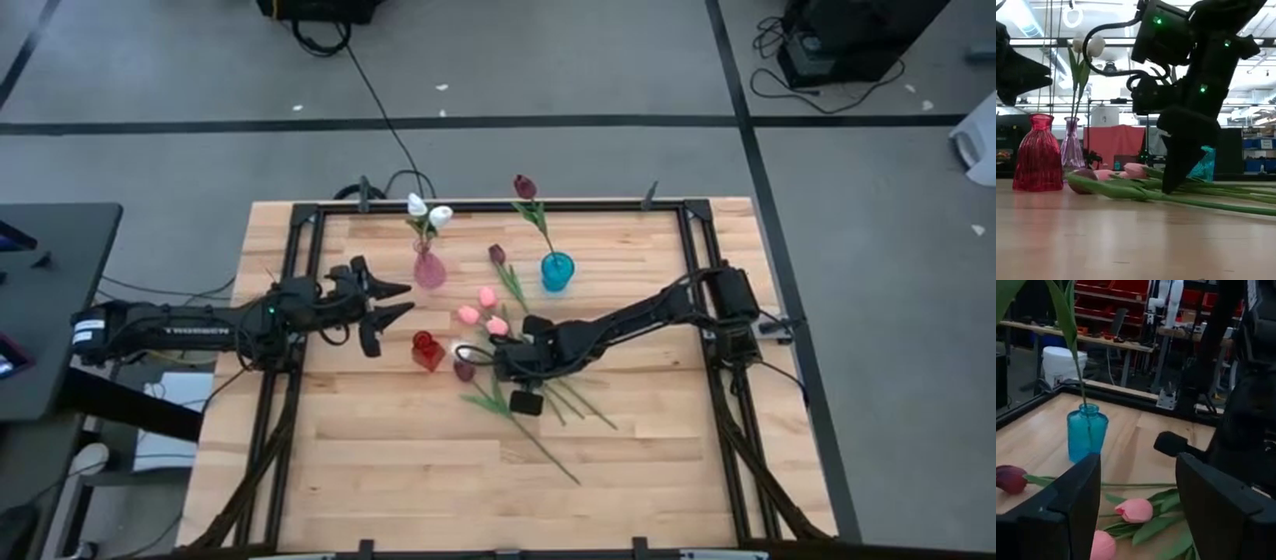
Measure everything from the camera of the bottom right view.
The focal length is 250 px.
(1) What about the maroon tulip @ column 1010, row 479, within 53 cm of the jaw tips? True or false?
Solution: True.
